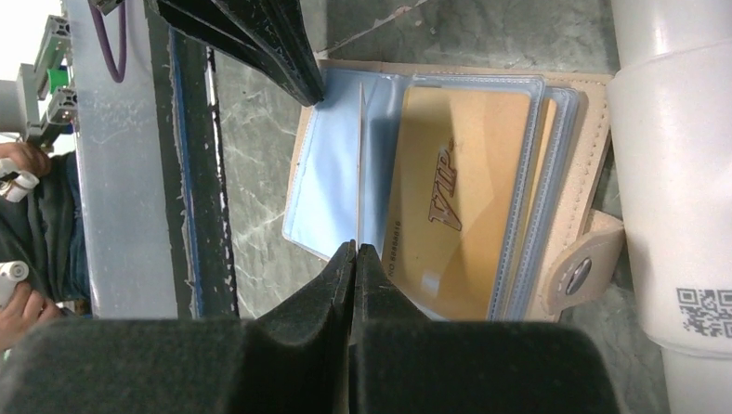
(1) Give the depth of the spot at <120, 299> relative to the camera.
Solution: 56.1 cm.
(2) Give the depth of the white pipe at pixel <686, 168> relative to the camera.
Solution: 8.5 cm.
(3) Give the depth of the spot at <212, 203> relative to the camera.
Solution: 32.9 cm.
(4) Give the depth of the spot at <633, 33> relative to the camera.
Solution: 9.5 cm.
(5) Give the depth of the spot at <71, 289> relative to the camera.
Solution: 93.4 cm.
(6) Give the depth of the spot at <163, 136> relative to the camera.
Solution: 38.8 cm.
